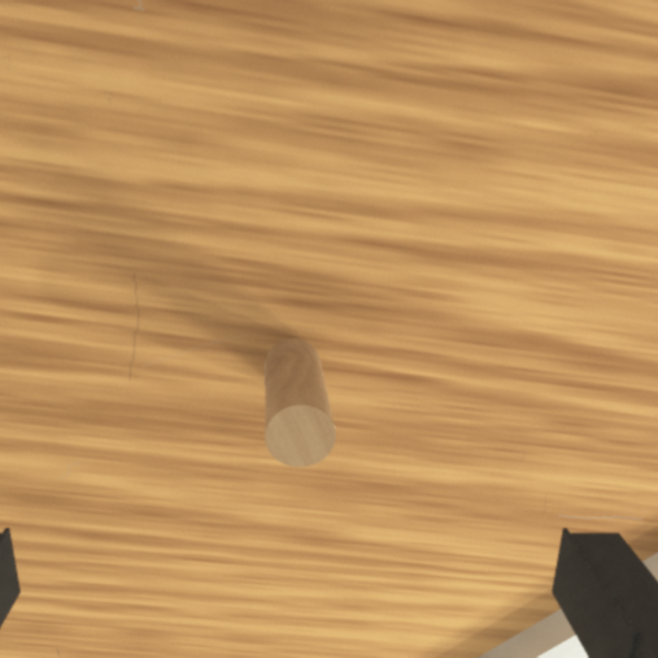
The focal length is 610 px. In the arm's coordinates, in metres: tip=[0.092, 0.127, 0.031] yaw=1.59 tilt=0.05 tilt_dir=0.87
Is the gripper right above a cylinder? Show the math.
Cylinder: pixel (296, 405)
Where the gripper would land: (280, 426)
Gap right in the image ≈ 0.005 m
Gap up in the image ≈ 0.007 m
Image right, in the arm's axes = (cos(yaw), sin(yaw)) = (cos(1.59), sin(1.59)) = (-0.019, 1.000)
Image up, in the arm's axes = (-sin(yaw), cos(yaw)) = (-1.000, -0.019)
Move = gap right · image right + gap up · image up = 0.005 · (-0.019, 1.000) + 0.007 · (-1.000, -0.019) = (-0.007, 0.005) m
Goal = tip + move = (0.092, 0.127) + (-0.007, 0.005) = (0.085, 0.132) m
Length of the move = √((-0.007)² + 0.005²) = 0.009 m
Lined up (within 0.02 m)? 0.009 < 0.02, so yes
